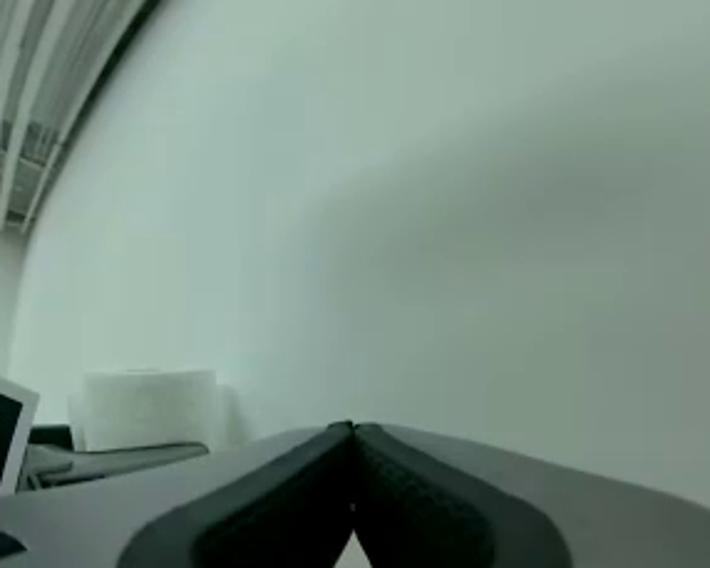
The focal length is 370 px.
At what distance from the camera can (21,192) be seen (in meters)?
2.544

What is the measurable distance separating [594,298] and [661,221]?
0.046 m

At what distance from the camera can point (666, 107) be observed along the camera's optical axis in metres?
0.137

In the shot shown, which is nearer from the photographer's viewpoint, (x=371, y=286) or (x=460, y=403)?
(x=460, y=403)

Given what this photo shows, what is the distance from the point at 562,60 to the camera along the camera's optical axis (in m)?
0.174

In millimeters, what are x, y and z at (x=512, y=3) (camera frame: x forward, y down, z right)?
(196, -183, 107)

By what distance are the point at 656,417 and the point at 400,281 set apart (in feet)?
0.489

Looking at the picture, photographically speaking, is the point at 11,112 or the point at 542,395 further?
the point at 11,112

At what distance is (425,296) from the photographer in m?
0.213

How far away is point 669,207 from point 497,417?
12.7 centimetres

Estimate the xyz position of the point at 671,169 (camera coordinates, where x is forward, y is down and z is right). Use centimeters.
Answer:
(13.7, -4.8, 14.6)

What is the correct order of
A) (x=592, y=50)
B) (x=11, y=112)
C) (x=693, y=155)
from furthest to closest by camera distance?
(x=11, y=112) → (x=592, y=50) → (x=693, y=155)

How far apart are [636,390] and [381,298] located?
14.5 centimetres

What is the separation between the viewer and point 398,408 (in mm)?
211

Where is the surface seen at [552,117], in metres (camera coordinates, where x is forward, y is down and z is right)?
(0.176, -0.088, 0.108)

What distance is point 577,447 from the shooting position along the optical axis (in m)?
0.151

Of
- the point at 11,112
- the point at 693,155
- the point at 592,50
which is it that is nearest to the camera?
the point at 693,155

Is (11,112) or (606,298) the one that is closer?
(606,298)

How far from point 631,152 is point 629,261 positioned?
53 mm

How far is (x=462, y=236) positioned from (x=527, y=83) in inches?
3.91

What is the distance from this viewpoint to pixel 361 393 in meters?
0.229

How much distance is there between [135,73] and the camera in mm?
1055

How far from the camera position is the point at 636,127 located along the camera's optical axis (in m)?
0.147
